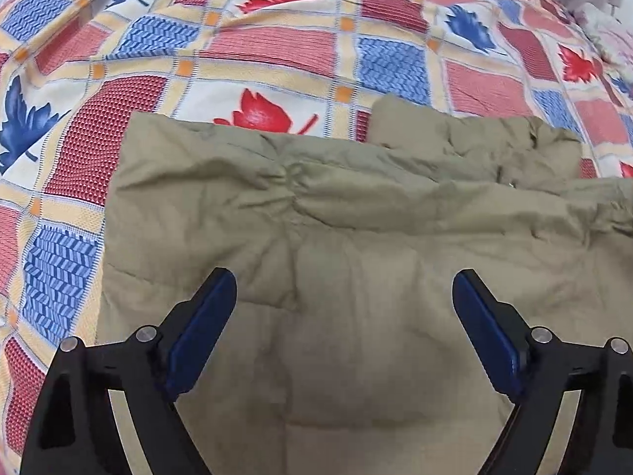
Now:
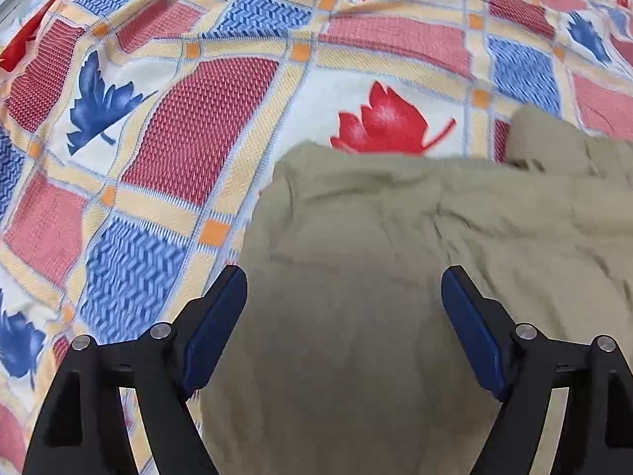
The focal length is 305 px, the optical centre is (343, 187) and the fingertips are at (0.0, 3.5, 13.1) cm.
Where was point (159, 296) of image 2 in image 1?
[80, 284]
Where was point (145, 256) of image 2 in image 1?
[67, 253]
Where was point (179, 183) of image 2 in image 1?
[89, 189]
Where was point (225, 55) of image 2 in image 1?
[123, 75]
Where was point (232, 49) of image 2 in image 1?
[130, 69]
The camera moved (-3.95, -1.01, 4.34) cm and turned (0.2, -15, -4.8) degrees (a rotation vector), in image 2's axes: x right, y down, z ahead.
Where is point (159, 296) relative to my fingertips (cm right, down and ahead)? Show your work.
Same point in image 1: (80, 284)
Lens distortion: too large to triangulate
Depth: about 16.1 cm
Right of the camera: about -11.9 cm
Down from the camera: about 7.0 cm
Offset = (right, down, depth) - fingertips = (-11.9, 7.0, 16.1) - (0.0, 3.5, 13.1) = (-11.9, 3.5, 3.0) cm
Between the fingers? no
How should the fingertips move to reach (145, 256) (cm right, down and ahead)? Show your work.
Same point in image 1: (67, 253)
Lens distortion: too large to triangulate
Depth: about 17.3 cm
Right of the camera: about -13.5 cm
Down from the camera: about 4.7 cm
Offset = (right, down, depth) - fingertips = (-13.5, 4.7, 17.3) - (0.0, 3.5, 13.1) = (-13.5, 1.2, 4.2) cm
Between the fingers? no
